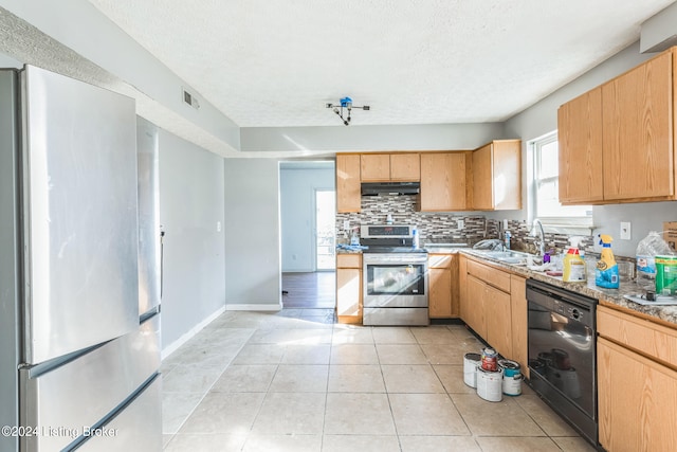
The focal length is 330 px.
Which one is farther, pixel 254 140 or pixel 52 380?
pixel 254 140

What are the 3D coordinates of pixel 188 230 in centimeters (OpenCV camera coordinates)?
(-158, 4, 348)

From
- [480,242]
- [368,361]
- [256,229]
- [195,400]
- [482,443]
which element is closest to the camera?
[482,443]

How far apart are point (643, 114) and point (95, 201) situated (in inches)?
97.8

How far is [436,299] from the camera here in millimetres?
3852

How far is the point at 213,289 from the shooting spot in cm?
415

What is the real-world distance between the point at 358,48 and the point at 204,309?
3233mm

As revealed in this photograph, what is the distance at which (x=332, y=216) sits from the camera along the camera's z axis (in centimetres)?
770

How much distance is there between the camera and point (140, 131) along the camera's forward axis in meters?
1.47

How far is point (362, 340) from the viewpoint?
3.44 m

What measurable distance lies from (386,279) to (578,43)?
8.80 feet

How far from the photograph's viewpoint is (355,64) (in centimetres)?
243

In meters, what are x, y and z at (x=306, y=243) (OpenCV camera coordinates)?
(-0.74, 0.41, 7.57)

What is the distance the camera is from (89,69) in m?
1.79

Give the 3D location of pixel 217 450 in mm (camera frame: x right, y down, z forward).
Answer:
(-665, 1231, 1815)

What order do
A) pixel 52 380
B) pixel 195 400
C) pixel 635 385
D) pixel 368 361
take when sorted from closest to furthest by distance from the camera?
pixel 52 380 → pixel 635 385 → pixel 195 400 → pixel 368 361

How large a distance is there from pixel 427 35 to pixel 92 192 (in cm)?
198

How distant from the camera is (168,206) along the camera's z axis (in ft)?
10.1

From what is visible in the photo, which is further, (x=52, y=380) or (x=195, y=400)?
(x=195, y=400)

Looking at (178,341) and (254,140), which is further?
(254,140)

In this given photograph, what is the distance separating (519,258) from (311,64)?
8.14ft

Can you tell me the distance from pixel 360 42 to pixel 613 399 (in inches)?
94.1

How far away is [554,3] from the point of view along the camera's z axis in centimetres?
177
